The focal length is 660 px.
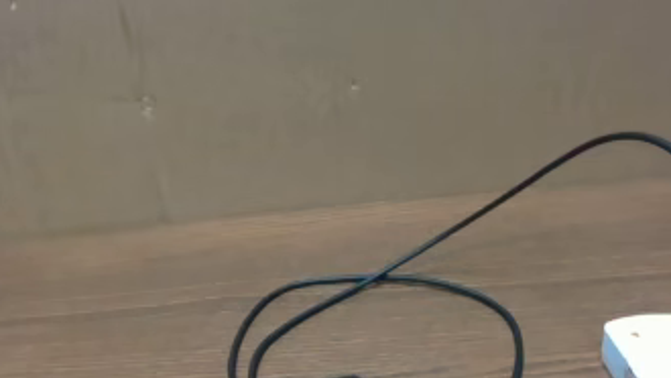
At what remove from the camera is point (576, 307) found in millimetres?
445

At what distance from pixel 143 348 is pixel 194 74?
0.860 ft

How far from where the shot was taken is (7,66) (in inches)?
23.30

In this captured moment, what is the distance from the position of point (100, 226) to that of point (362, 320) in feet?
1.067

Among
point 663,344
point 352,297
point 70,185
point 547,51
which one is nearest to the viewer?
point 663,344

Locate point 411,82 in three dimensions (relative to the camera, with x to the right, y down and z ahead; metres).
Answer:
(0.066, -0.094, 0.598)

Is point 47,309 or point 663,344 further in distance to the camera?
point 47,309

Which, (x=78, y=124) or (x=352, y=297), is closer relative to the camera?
(x=352, y=297)

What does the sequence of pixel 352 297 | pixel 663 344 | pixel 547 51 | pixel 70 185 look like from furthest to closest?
pixel 70 185
pixel 547 51
pixel 352 297
pixel 663 344

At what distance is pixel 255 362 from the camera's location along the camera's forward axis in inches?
16.37

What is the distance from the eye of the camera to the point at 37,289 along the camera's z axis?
54.1 cm

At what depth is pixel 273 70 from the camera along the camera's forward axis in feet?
1.949

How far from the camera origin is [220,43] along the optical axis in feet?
1.923

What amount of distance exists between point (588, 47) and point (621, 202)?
0.442 feet

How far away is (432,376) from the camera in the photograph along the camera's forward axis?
0.392 meters

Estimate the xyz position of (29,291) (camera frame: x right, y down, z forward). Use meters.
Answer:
(-0.261, 0.087, 0.538)

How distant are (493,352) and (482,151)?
0.834ft

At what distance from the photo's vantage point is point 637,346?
13.32 inches

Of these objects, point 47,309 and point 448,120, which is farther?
point 448,120

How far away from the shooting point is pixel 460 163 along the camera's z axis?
62.4 centimetres

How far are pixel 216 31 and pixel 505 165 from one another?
289 millimetres

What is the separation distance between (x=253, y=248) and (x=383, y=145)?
15.5 centimetres

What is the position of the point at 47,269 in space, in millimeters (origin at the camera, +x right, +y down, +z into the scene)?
(-259, 72, 571)
